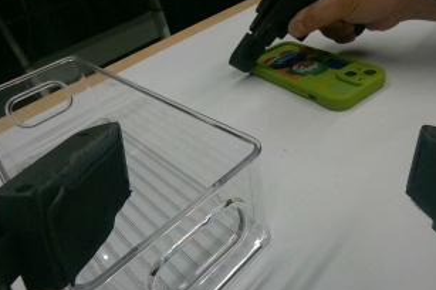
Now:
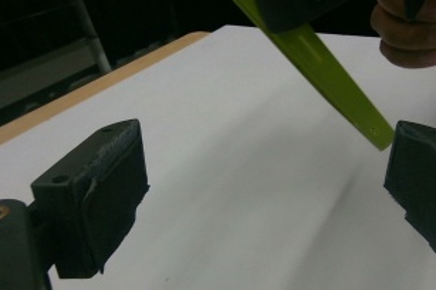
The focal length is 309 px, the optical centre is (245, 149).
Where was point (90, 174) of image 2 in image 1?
on the gripper
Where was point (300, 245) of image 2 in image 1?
[399, 130]
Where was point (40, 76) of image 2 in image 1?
[112, 46]
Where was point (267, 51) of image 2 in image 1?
out of view
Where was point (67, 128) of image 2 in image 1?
[172, 59]
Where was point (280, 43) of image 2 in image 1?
moved
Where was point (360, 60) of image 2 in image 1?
out of view
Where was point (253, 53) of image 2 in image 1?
hidden
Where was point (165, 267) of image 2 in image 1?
[282, 143]
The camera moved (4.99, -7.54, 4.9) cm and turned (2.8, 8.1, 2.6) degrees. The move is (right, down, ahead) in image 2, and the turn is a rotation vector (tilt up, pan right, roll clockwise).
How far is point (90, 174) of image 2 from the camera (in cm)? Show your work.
Match in image 1: it moves with the camera, so can't triangulate
Depth by eye ≈ 7.2 cm
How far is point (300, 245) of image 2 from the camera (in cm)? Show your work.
Match in image 1: (399, 130)
Lens distortion: small
With the camera's turn undone = (399, 130) rotated by (-2.8, -8.1, -2.6) degrees = (347, 140)
Parallax in y = 140 - 245 = -105 px
Pixels from centre = 140 - 149 = -9 px
Depth = (focal length × move down - pixels from centre × move ahead) / parallax = (309 × (-7.54) - (-9) × 4.9) / (-105) = (-2329.86 - (-44.1)) / (-105) = -2285.76 / (-105) = 21.8 cm
